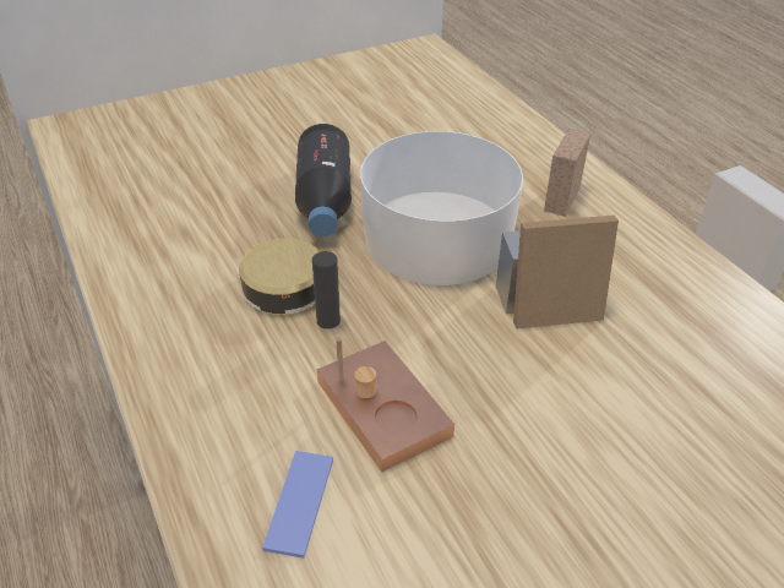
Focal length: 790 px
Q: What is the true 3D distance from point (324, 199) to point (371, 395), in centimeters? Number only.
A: 25
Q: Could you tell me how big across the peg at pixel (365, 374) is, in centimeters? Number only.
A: 2
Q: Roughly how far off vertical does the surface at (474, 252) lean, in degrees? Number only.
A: 3
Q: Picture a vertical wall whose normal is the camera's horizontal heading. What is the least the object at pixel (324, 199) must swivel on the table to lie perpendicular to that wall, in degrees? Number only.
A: 4
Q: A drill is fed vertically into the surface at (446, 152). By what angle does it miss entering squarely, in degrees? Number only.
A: 89
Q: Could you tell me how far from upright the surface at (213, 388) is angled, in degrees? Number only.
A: 90
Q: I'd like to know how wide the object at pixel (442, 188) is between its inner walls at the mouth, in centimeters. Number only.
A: 16
